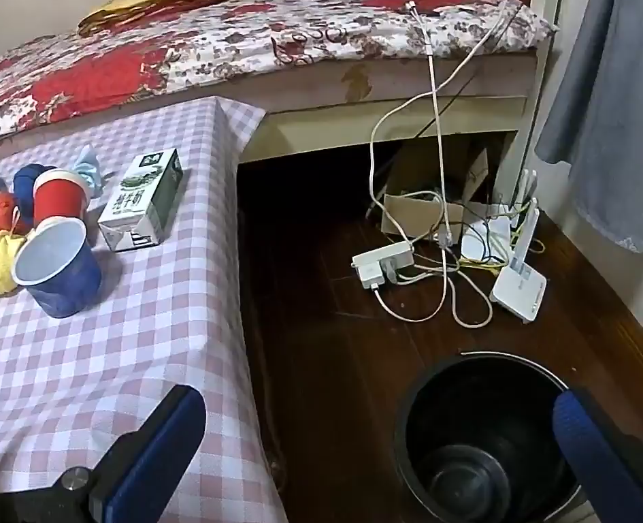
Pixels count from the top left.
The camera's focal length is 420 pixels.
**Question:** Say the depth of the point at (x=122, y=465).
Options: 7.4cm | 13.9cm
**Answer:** 7.4cm

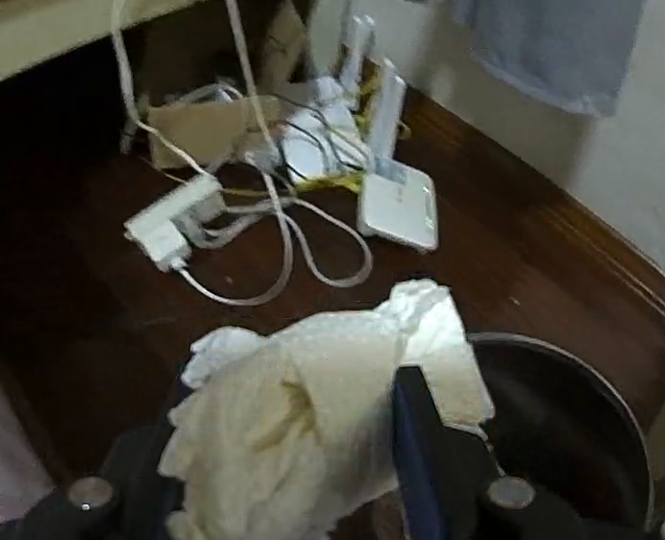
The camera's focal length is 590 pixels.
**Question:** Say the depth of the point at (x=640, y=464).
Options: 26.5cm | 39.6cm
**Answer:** 39.6cm

